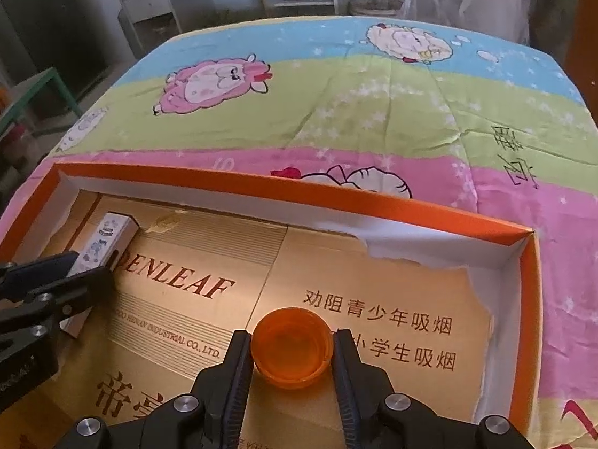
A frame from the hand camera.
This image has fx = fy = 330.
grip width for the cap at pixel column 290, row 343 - 3.0 cm
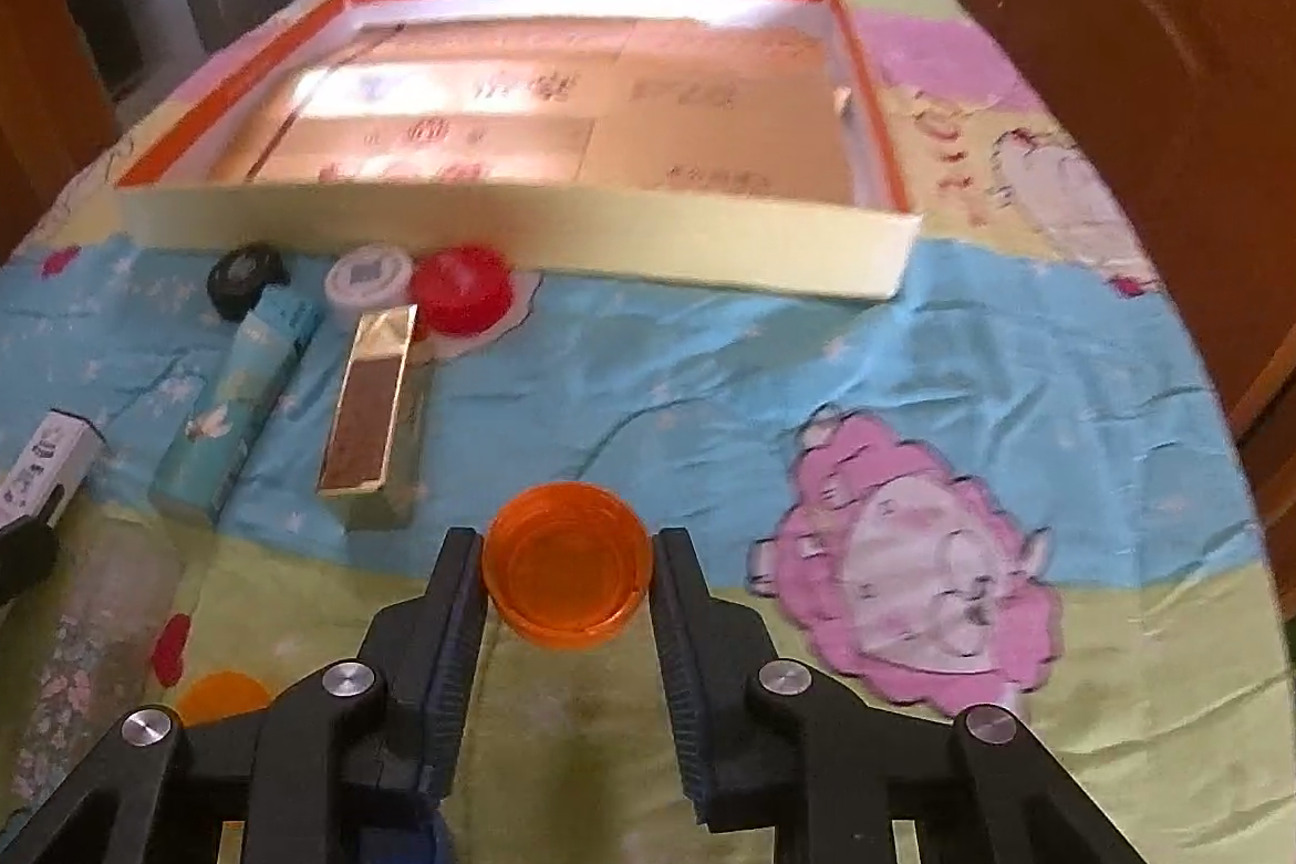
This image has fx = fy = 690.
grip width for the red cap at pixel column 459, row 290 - 3.1 cm
